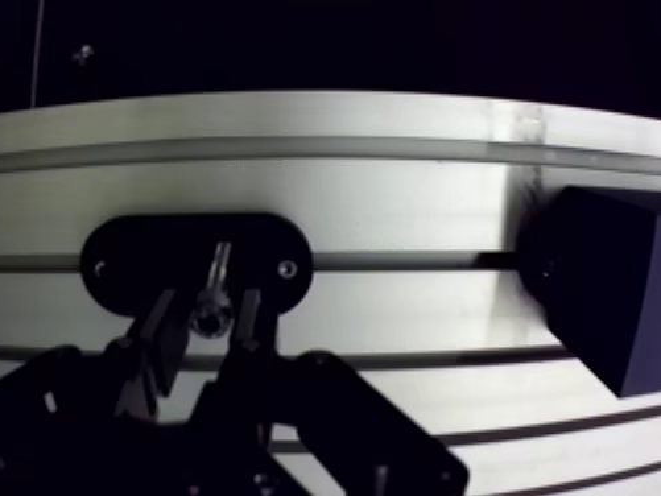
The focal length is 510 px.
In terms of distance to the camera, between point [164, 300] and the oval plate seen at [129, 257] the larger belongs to the oval plate seen at [129, 257].
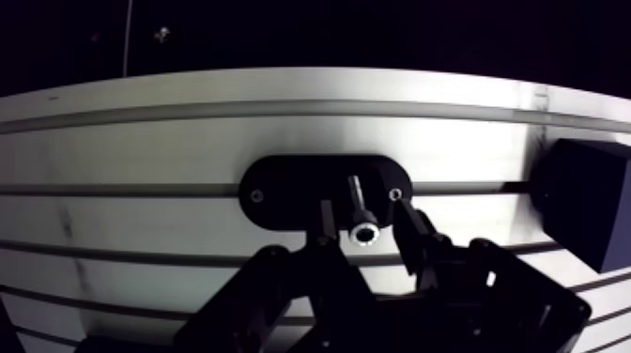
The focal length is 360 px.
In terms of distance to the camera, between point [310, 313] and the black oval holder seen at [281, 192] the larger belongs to point [310, 313].
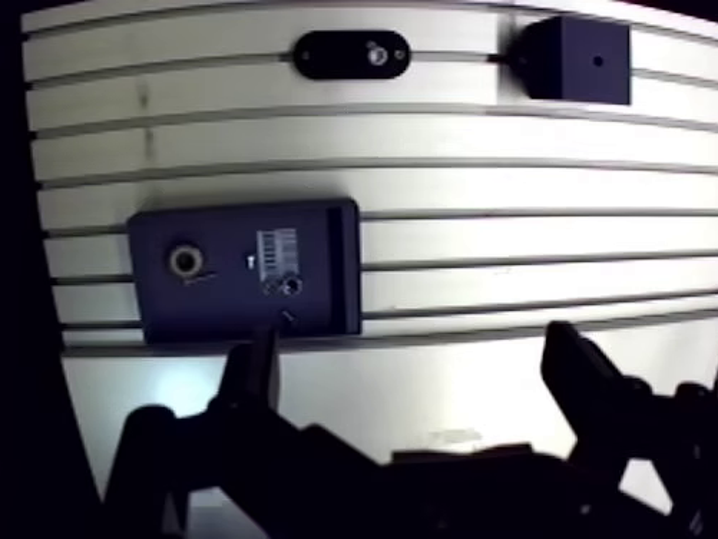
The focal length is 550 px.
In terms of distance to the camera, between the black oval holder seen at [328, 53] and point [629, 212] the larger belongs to point [629, 212].
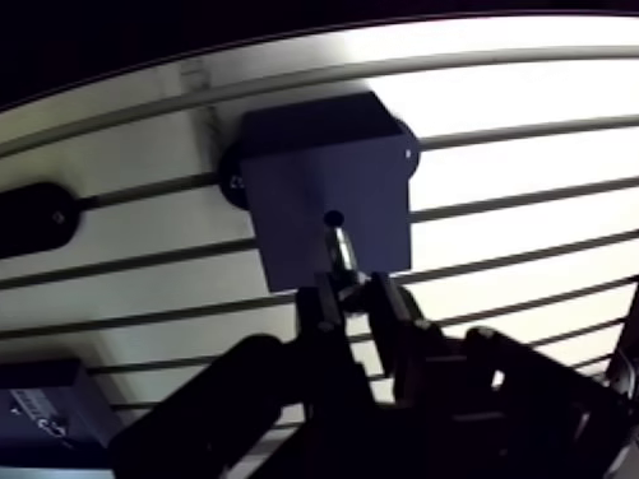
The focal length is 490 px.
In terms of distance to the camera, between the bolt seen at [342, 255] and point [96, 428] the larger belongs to point [96, 428].
